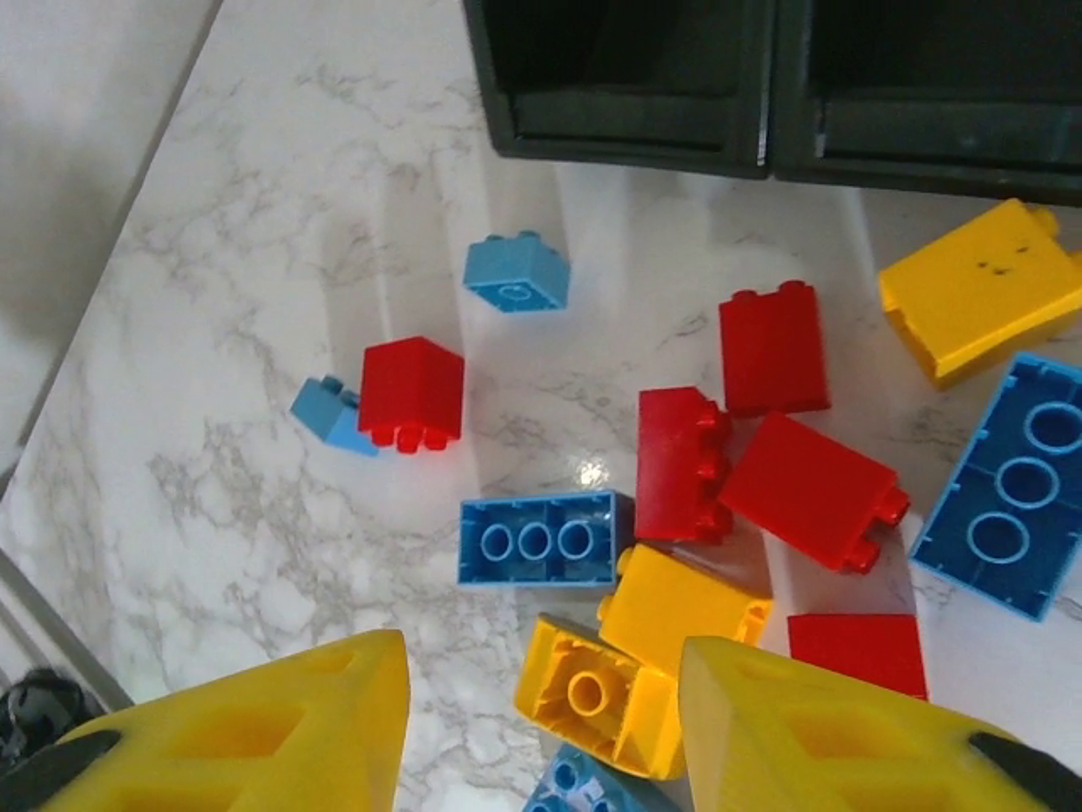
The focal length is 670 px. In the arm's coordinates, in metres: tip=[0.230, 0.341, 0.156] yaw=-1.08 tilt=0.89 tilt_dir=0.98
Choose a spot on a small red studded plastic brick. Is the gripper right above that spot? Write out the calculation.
Small red studded plastic brick: pixel (814, 491)
Spot straight below the gripper: (770, 652)
Gap right in the picture ≈ 0.024 m
Gap up in the picture ≈ 0.042 m
Picture right, in the arm's axes = (cos(yaw), sin(yaw)) = (cos(-1.08), sin(-1.08)) = (0.471, -0.882)
Picture up, in the arm's axes = (-sin(yaw), cos(yaw)) = (0.882, 0.471)
Move = gap right * picture right + gap up * picture up = 0.024 * (0.471, -0.882) + 0.042 * (0.882, 0.471) = (0.048, -0.001) m
New position = tip + move = (0.230, 0.341) + (0.048, -0.001) = (0.278, 0.340) m
Distance to move = sqrt(0.048^2 + (-0.001)^2) = 0.048 m
Lined up (within 0.02 m)? 0.048 >= 0.02, so no
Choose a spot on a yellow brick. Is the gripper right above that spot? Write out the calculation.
Yellow brick: pixel (993, 288)
Spot straight below the gripper: (770, 652)
Gap right in the picture ≈ 0.075 m
Gap up in the picture ≈ 0.091 m
Picture right, in the arm's axes = (cos(yaw), sin(yaw)) = (cos(-1.08), sin(-1.08)) = (0.471, -0.882)
Picture up, in the arm's axes = (-sin(yaw), cos(yaw)) = (0.882, 0.471)
Move = gap right * picture right + gap up * picture up = 0.075 * (0.471, -0.882) + 0.091 * (0.882, 0.471) = (0.116, -0.023) m
New position = tip + move = (0.230, 0.341) + (0.116, -0.023) = (0.346, 0.318) m
Distance to move = sqrt(0.116^2 + (-0.023)^2) = 0.118 m
Lined up (within 0.02 m)? 0.118 >= 0.02, so no
